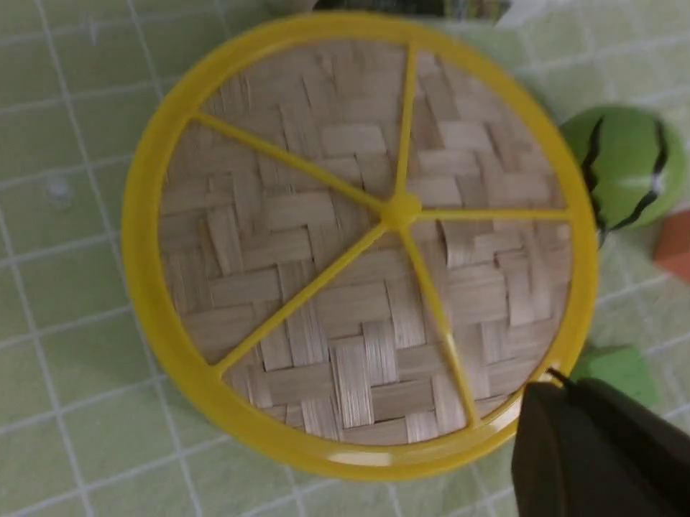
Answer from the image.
[request] The lid at x=351, y=287 — depth (metres)?
[reply] 0.269 m
[request] Give the depth of point x=552, y=51 relative to the camera. (Unit: metres)
[reply] 0.443 m
[request] What distance separates point x=101, y=130 from the camera (metres)?
[reply] 0.352 m
[request] Estimate how far from the lens point x=608, y=226 is. (Unit: metres)
[reply] 0.372 m
[request] For this image, determine the depth of point x=126, y=394. (Unit: metres)
[reply] 0.324 m
[request] How far is point x=36, y=108 from where the picture was taken (metres)?
[reply] 0.345 m
[request] what depth is point x=310, y=62 at
(Unit: metres)
[reply] 0.298 m
